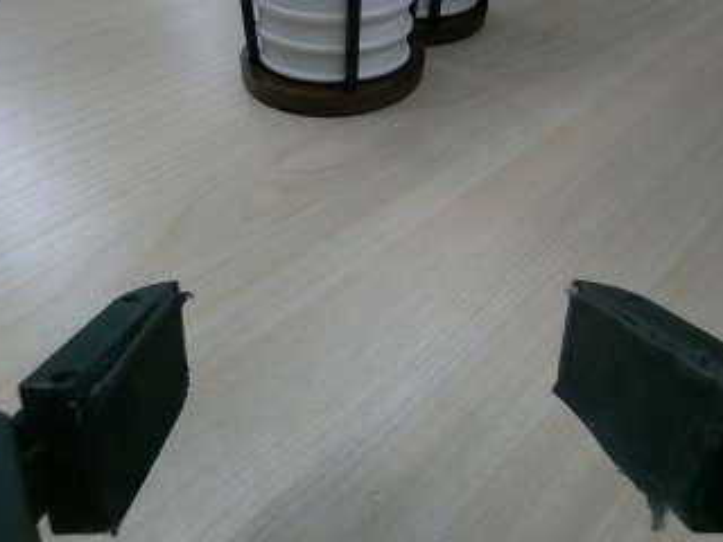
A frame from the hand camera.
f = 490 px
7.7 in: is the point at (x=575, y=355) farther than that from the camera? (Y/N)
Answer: N
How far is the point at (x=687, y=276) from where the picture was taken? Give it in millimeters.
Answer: 187 mm
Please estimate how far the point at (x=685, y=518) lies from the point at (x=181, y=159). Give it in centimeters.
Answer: 22.2 cm
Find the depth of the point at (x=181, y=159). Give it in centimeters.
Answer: 22.8 cm
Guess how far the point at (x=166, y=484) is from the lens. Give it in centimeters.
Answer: 12.7 cm
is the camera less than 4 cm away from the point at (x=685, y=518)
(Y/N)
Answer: N
